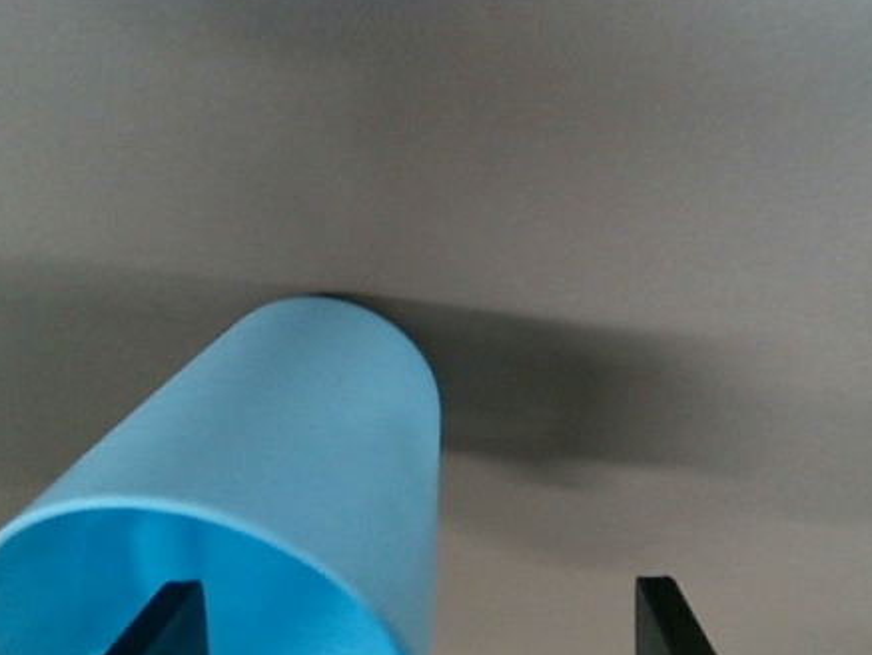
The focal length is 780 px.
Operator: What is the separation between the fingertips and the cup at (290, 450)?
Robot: About 54 millimetres from the cup at (290, 450).
